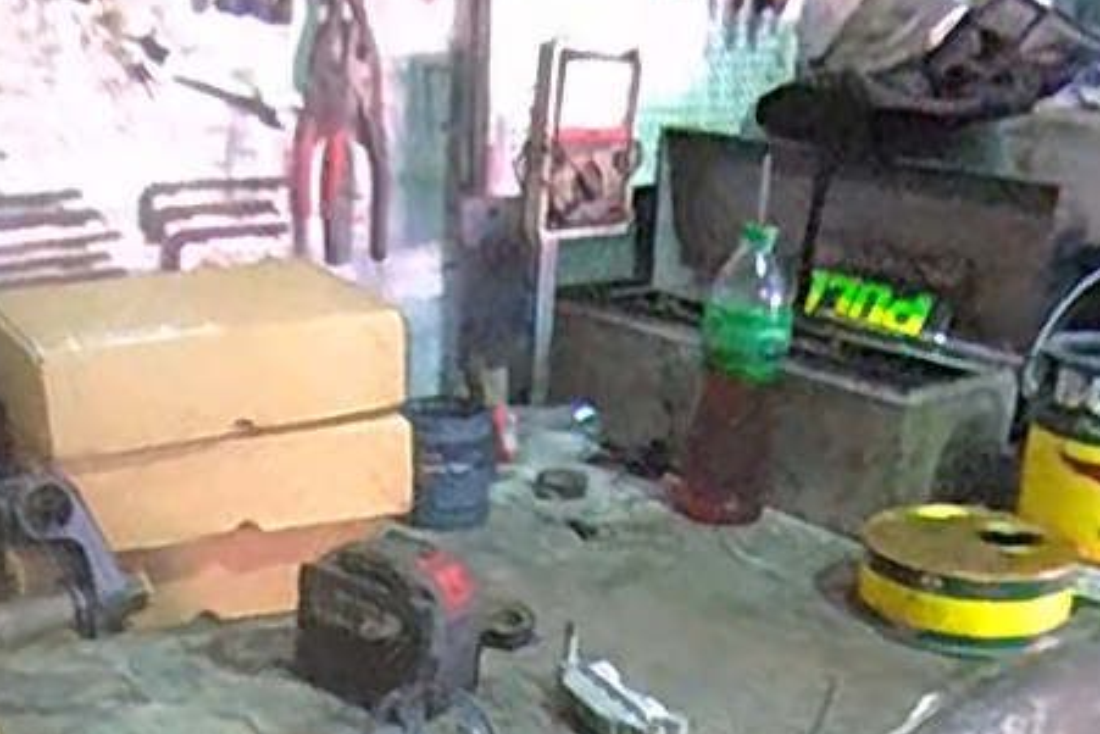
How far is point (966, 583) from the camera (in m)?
1.135
